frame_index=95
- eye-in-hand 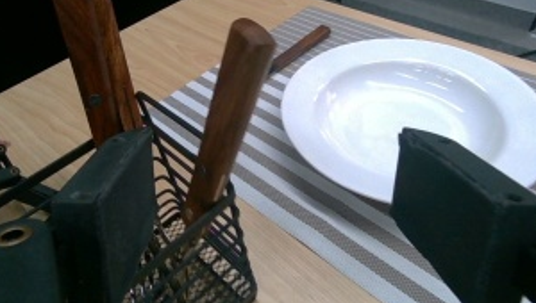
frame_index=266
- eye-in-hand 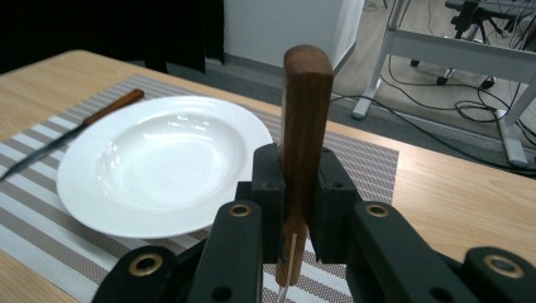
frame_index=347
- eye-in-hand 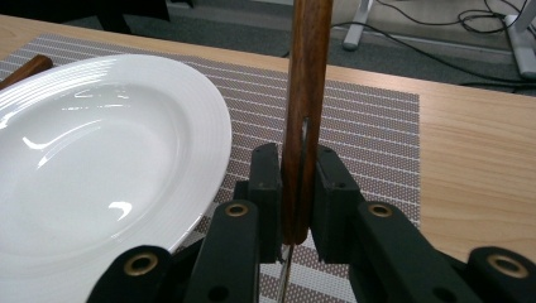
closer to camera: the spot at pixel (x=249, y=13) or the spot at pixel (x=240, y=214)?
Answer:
the spot at pixel (x=240, y=214)
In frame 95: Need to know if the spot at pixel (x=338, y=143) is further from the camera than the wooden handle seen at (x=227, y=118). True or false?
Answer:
true
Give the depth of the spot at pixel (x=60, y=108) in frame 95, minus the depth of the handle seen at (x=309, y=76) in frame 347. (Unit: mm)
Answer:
349 millimetres
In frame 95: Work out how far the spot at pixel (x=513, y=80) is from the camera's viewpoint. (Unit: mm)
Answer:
approx. 348 millimetres
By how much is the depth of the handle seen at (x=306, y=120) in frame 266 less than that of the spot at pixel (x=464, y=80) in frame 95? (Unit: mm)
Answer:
295 millimetres
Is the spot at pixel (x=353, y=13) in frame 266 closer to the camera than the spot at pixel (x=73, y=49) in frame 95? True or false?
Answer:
false
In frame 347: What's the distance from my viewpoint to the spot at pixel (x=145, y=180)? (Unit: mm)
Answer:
approx. 195 millimetres
